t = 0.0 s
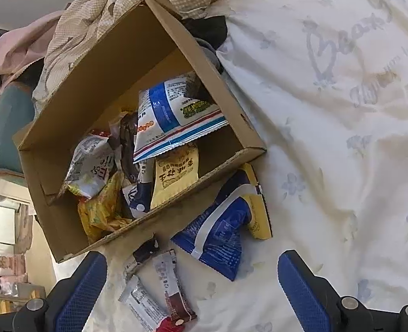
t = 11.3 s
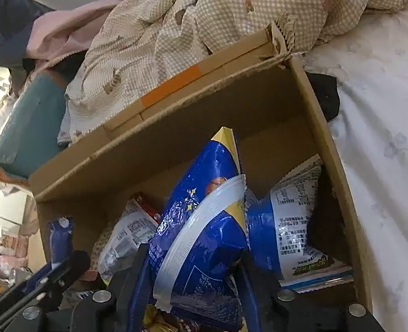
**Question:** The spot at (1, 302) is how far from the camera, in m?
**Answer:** Estimated at 0.123 meters.

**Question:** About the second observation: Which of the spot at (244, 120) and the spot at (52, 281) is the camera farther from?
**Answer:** I'd go with the spot at (244, 120).

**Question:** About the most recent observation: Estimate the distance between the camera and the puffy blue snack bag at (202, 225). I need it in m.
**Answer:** I'd say 0.096 meters.

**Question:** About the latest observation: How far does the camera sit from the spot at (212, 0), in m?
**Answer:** 0.311 meters or so.

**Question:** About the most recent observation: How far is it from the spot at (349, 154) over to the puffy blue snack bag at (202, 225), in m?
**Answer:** 0.193 meters

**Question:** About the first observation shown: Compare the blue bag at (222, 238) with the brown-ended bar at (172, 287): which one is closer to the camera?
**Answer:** The blue bag, by the look of it.

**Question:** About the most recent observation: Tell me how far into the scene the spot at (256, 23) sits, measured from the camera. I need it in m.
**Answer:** It's roughly 0.289 meters from the lens.

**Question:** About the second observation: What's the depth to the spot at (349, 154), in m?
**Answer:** Approximately 0.215 meters.

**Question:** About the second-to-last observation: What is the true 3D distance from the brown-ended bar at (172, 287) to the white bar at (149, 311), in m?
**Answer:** roughly 0.061 meters

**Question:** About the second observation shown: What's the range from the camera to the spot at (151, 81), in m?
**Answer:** It's roughly 0.492 meters from the lens.

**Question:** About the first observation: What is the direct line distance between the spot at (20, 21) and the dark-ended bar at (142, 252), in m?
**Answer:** The distance is about 1.752 meters.

